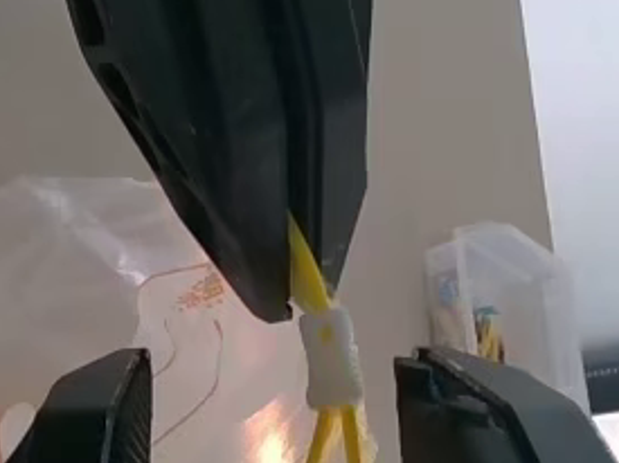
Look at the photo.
The surface at (185, 28) to the surface at (192, 392), how far? (Unit: metres) Round it. 0.22 m
Verify: the surface at (111, 439) has smaller depth from the camera than the surface at (149, 52). Write 1 for yes and 0 for no. 1
What distance separates the surface at (129, 61) from the camera? (Unit: metres) Round it. 0.09 m
Estimate the distance from the camera to the surface at (192, 392). (Unit: metres) Round it. 0.30 m
Camera-to-surface at (356, 378) range? (Unit: metres) Round it. 0.10 m
Estimate the camera's range to the surface at (185, 28). (Unit: metres) Round it. 0.09 m
What's the depth to the surface at (291, 126)? (Unit: metres) Round it. 0.10 m
Now find how far the surface at (356, 378) is from the surface at (291, 126). (Unit: metres) Round it. 0.03 m
